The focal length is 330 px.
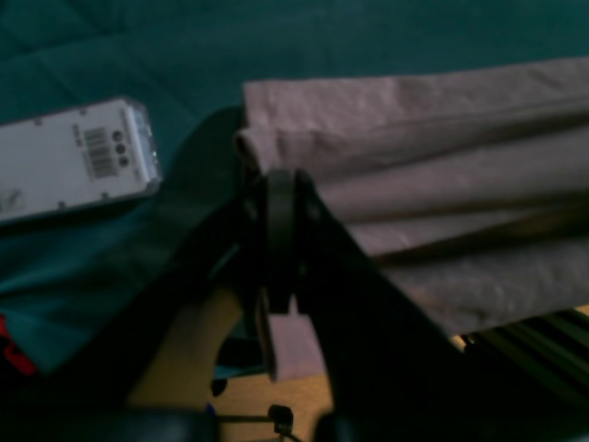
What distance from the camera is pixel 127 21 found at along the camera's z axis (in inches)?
6.30

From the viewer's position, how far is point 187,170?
6.58 inches

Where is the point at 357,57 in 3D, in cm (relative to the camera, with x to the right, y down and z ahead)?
(2.9, -7.7, 15.9)

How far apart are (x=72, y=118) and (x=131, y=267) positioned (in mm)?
78

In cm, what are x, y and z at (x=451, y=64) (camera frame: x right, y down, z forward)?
(7.2, -7.2, 15.8)

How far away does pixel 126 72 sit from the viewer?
0.163 metres

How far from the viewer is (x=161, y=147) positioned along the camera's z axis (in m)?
0.166

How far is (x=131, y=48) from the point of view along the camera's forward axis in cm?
16.1

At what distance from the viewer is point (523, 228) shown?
0.165 meters

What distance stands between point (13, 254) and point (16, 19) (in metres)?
0.122

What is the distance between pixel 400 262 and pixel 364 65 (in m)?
0.097

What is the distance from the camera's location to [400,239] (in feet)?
0.538

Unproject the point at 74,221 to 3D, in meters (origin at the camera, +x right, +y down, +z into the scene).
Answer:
(-0.116, 0.001, 0.170)

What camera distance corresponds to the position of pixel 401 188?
0.516ft

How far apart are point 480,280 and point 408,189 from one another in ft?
0.189

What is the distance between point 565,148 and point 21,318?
0.289m

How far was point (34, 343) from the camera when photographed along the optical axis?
0.579 feet

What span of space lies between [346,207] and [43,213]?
14.7 centimetres
